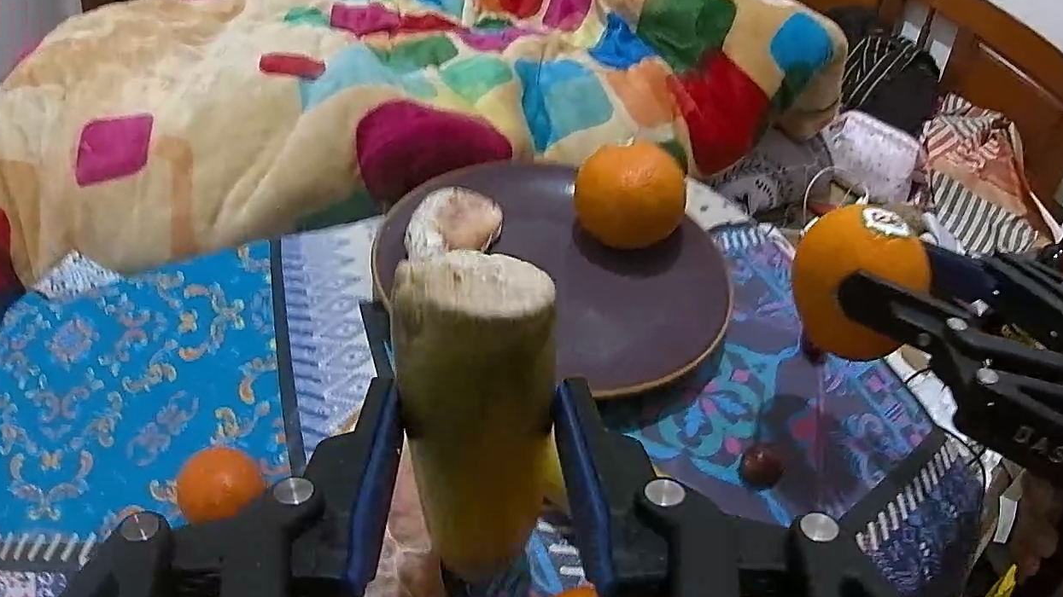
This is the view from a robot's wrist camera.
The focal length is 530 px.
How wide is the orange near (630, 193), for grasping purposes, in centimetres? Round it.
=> 7 centimetres
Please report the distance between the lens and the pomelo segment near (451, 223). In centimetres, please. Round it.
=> 29 centimetres
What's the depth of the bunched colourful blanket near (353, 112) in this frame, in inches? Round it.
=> 18 inches
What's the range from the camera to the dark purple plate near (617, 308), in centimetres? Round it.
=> 27 centimetres
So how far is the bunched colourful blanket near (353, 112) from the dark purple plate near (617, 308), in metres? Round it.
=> 0.31 metres
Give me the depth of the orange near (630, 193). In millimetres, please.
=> 275 millimetres
